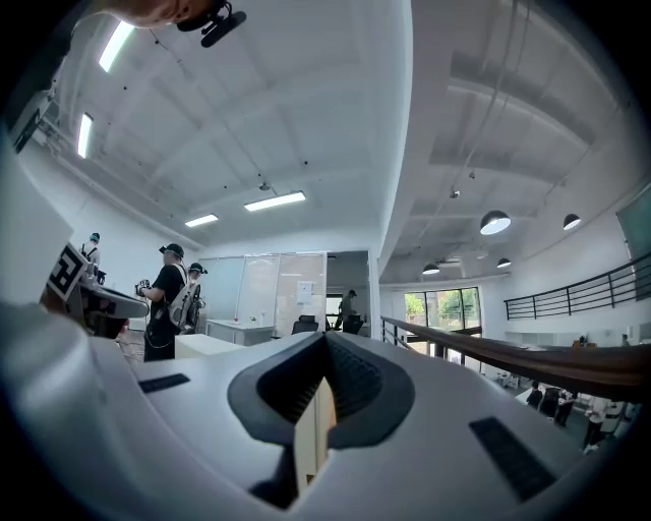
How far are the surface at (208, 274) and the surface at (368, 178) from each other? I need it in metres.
4.835 metres
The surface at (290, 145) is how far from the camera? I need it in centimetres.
224.9 centimetres
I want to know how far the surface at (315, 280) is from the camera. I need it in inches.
120.2 inches
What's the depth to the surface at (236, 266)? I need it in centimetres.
362.6 centimetres
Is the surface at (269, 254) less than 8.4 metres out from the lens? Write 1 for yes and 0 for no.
1
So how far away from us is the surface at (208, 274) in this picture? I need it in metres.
3.781 metres
